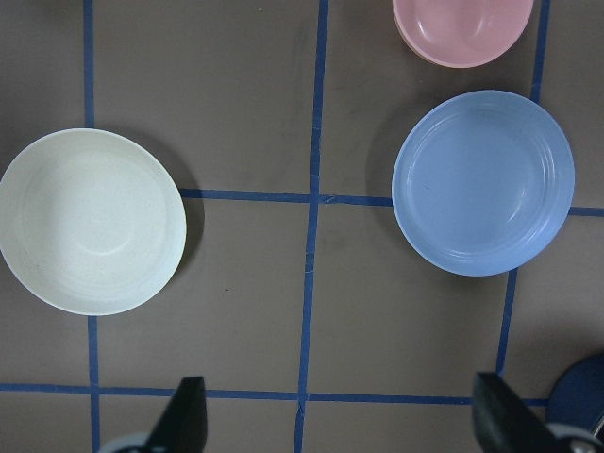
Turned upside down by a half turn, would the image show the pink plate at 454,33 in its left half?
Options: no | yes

yes

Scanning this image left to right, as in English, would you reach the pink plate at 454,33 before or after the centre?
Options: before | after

after

